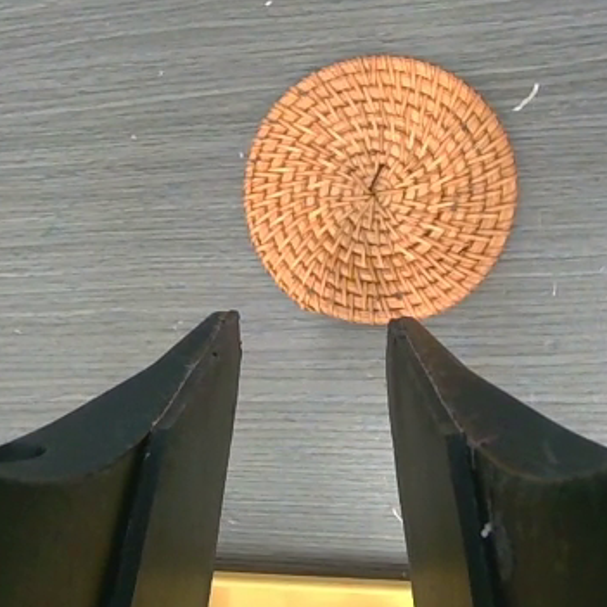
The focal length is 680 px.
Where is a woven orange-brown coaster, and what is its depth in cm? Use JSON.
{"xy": [383, 187], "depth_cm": 24.5}
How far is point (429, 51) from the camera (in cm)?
24.5
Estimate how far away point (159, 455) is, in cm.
7.7
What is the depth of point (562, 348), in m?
0.241
